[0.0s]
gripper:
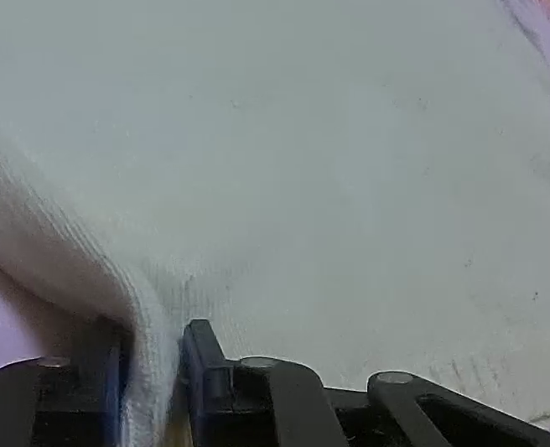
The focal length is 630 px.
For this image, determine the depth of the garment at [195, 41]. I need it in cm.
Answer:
23.7
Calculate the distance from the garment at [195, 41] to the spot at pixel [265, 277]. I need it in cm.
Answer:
10.3
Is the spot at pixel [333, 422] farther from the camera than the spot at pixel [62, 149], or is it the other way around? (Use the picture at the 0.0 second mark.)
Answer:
spot at pixel [62, 149]
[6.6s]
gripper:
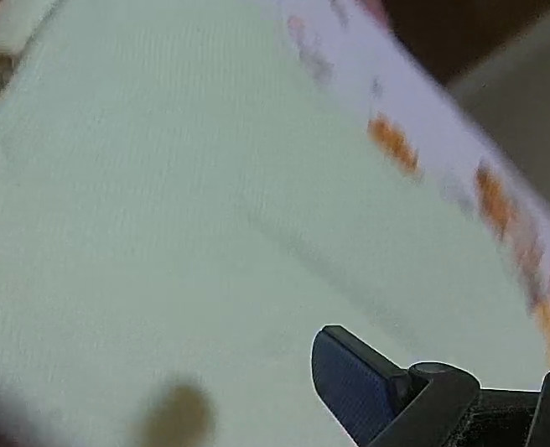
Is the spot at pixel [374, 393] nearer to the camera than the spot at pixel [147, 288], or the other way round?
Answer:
spot at pixel [374, 393]
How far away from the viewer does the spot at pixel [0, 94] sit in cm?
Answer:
16.1
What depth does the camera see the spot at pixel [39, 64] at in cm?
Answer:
17.5
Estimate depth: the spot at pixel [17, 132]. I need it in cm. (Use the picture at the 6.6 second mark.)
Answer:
15.4
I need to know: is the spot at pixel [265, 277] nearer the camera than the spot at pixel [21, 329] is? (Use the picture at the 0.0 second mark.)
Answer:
no
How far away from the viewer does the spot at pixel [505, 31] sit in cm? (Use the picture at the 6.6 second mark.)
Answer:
336.3
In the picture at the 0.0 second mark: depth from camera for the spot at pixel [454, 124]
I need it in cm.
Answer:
29.3
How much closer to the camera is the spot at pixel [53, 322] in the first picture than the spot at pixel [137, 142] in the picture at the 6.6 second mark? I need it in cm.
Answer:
4.0
